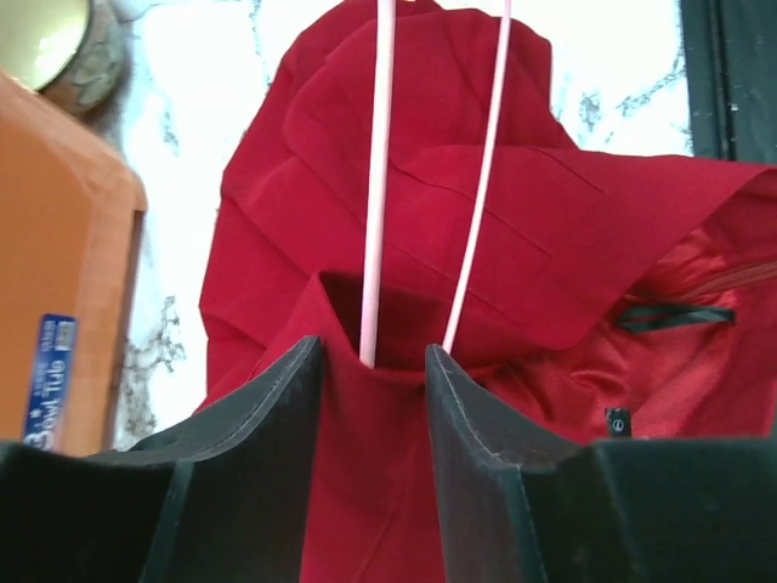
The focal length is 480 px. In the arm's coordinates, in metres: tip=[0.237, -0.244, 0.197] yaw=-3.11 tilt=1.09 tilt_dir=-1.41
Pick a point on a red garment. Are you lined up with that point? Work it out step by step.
Red garment: pixel (589, 236)
Where the gripper would land, going straight down: (371, 357)
Error right in the image: about 0.085 m
Error up in the image: about 0.067 m
Image right, in the arm's axes = (cos(yaw), sin(yaw)) = (cos(-3.11), sin(-3.11)) = (-1.000, -0.032)
Image up, in the arm's axes = (-sin(yaw), cos(yaw)) = (0.032, -1.000)
Move = error right * image right + error up * image up = 0.085 * (-1.000, -0.032) + 0.067 * (0.032, -1.000) = (-0.083, -0.070) m
Goal = tip + move = (0.237, -0.244) + (-0.083, -0.070) = (0.154, -0.314) m
Distance to move = sqrt((-0.083)^2 + (-0.070)^2) = 0.109 m
Lined up (within 0.02 m)? 0.109 >= 0.02, so no
